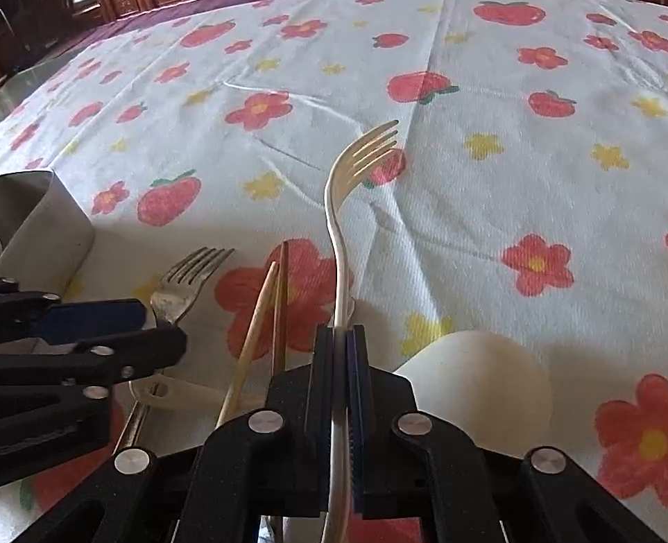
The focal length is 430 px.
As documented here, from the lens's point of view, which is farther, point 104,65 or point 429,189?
point 104,65

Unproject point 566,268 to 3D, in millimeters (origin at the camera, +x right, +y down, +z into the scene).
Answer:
(108, 1, 178)

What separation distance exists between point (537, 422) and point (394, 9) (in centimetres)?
44.5

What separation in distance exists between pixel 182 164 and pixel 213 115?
6.4 cm

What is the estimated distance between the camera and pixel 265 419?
0.08 meters

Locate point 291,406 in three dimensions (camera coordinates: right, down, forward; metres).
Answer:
(-0.009, 0.030, 0.090)

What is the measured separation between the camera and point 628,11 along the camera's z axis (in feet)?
1.12

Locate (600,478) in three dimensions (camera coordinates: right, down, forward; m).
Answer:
(0.097, 0.079, 0.121)

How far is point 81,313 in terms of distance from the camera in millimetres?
165

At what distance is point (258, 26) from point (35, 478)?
0.51 meters

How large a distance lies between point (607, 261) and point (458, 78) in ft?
0.62

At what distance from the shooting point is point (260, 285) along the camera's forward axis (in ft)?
0.69

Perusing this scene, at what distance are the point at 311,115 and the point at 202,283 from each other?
0.15 metres

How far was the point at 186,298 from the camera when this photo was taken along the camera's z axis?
0.653ft

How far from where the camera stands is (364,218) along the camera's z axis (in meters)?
0.22

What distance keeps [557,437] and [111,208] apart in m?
0.31

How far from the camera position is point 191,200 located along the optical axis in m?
0.27

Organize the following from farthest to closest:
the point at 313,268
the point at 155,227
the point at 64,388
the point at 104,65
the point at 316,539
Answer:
the point at 104,65 > the point at 155,227 > the point at 313,268 > the point at 316,539 > the point at 64,388

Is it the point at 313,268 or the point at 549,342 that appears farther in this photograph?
the point at 313,268

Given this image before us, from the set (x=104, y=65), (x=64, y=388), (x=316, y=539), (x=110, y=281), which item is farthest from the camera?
(x=104, y=65)

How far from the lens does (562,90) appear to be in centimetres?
26.2

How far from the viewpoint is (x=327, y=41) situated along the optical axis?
15.04 inches

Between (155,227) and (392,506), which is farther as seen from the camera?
(155,227)
